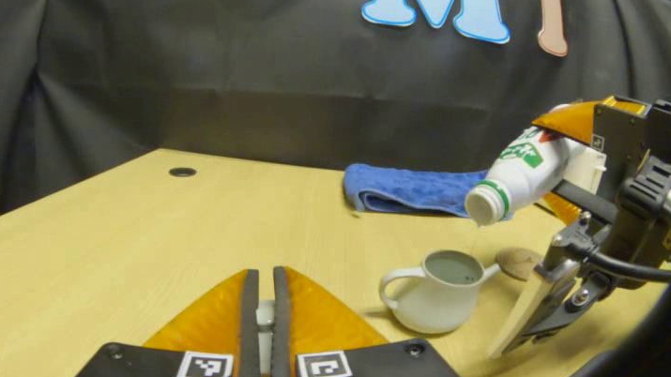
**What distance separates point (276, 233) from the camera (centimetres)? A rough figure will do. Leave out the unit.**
43

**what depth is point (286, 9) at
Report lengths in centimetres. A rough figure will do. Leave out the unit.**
61

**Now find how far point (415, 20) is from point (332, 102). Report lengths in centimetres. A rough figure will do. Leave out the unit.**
33

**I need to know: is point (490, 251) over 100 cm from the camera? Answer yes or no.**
No

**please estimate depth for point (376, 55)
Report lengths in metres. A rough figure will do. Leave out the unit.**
0.67

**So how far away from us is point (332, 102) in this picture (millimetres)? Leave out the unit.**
716

